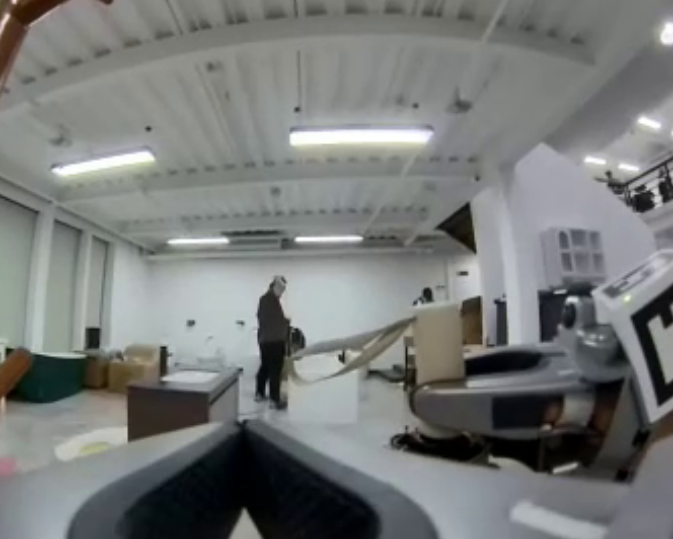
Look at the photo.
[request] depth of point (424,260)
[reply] Roughly 540.2cm from the viewpoint.
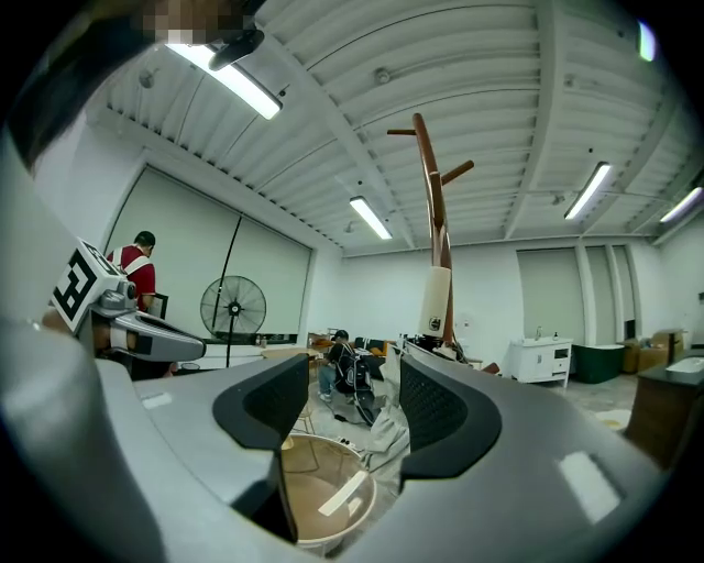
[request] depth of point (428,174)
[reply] Roughly 30.9cm from the viewpoint.
